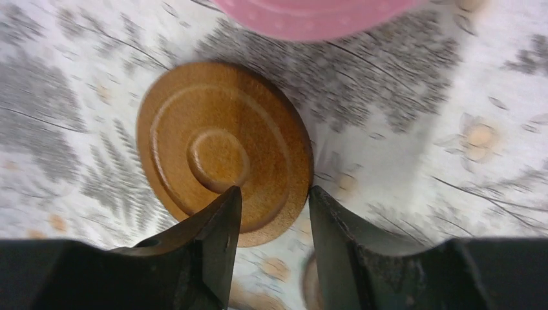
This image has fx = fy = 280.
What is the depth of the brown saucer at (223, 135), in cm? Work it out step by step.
True size ≈ 10.4 cm
Edges: (139, 113), (309, 186)
Apparent size = √((309 − 139)² + (186 − 113)²) = 185 px
Depth = focal length × true size / apparent size = 280 × 10.4 / 185 = 15.7 cm
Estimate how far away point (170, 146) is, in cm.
16.2
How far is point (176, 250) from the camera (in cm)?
6.6
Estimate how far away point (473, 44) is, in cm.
10.6
